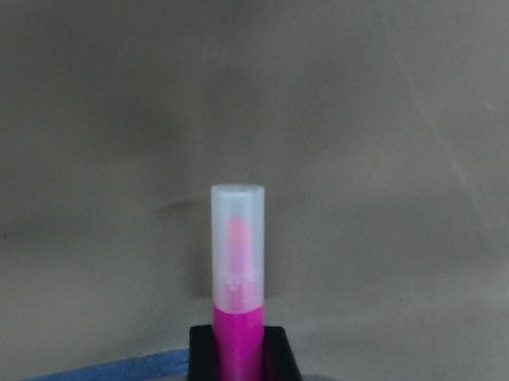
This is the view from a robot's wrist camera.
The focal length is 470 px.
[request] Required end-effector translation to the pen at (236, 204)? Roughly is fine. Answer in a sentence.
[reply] Shift 0 centimetres to the left, 5 centimetres up and 1 centimetre back.
